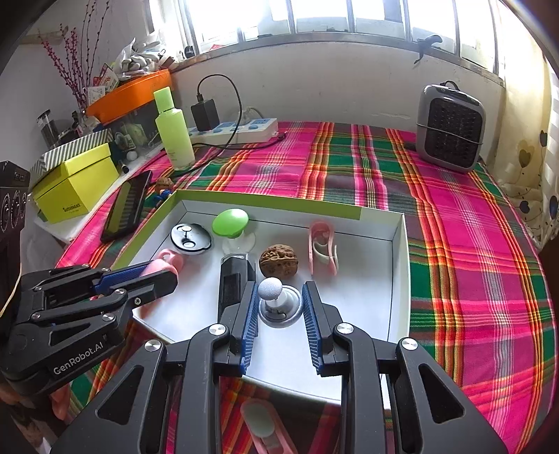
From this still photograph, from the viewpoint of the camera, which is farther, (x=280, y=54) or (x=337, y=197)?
(x=280, y=54)

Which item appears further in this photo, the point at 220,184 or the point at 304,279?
the point at 220,184

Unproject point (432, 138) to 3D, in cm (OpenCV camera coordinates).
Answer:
(23.4, -14.6, 23.9)

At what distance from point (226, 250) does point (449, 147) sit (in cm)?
34.5

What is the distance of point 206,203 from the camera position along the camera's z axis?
0.229 meters

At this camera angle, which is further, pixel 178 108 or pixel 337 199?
pixel 178 108

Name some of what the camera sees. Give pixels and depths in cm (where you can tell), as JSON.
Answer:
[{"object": "white ball", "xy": [269, 288], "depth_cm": 9.9}, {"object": "pink clip", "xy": [262, 430]}]

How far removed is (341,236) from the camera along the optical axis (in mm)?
194

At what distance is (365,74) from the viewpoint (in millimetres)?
367

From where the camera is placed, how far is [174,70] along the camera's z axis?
1.461 feet

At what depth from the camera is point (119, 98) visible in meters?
0.341

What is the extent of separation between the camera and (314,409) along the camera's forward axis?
0.334ft

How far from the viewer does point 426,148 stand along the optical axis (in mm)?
256

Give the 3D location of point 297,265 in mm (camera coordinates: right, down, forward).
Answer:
(15, 24, 165)

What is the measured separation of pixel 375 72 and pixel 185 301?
562mm

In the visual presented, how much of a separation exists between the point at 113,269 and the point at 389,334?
0.790 feet

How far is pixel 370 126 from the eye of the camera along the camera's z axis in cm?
38.8

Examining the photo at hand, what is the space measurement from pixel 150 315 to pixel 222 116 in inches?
22.22
